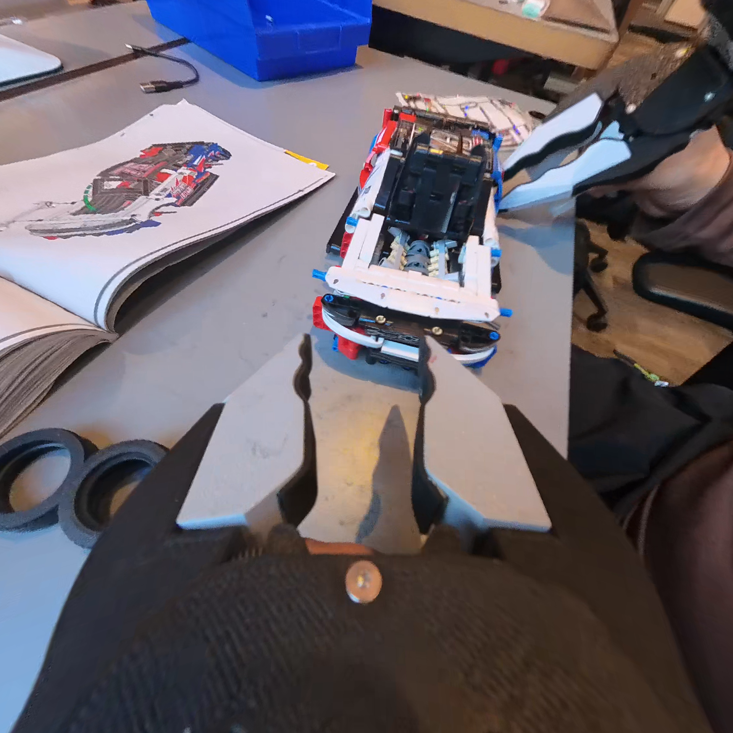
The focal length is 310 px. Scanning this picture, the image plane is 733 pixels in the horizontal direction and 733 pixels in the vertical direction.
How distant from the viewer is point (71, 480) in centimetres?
12.8

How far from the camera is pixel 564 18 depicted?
0.468m

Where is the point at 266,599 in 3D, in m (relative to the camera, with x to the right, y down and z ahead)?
(-0.016, 0.036, 0.048)

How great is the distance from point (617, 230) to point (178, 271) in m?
1.163

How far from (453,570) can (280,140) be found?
16.49 inches

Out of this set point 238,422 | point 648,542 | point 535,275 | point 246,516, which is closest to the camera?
point 246,516

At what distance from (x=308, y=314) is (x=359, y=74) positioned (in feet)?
1.606

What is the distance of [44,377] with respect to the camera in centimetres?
15.9

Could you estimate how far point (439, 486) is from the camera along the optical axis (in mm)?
69

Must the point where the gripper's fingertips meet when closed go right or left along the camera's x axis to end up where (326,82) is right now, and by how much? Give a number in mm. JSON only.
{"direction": "left", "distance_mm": 57}

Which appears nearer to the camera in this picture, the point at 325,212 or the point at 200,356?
the point at 200,356

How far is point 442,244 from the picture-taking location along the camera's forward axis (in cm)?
21.8

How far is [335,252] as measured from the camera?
249 millimetres

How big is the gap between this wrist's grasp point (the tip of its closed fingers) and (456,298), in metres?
0.064

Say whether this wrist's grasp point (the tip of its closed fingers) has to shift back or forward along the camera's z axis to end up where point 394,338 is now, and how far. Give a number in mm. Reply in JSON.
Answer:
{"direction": "forward", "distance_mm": 24}

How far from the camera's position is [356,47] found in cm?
46.8

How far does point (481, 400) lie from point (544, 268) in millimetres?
248

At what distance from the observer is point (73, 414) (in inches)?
6.37

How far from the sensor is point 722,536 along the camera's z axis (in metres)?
0.184

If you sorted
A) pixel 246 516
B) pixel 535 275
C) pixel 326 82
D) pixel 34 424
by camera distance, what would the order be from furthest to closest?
1. pixel 326 82
2. pixel 535 275
3. pixel 34 424
4. pixel 246 516

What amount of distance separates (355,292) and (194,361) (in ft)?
0.348

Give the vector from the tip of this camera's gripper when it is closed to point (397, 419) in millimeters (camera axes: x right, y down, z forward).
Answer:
(19, 47, 32)

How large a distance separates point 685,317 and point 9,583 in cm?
196.2

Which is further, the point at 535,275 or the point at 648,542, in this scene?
the point at 535,275

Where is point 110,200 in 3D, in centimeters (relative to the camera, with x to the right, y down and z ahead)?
(-20.0, -13.0, 24.0)

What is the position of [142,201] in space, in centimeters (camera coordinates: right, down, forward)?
(-17.8, -13.1, 24.4)

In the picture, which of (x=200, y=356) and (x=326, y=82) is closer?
(x=200, y=356)
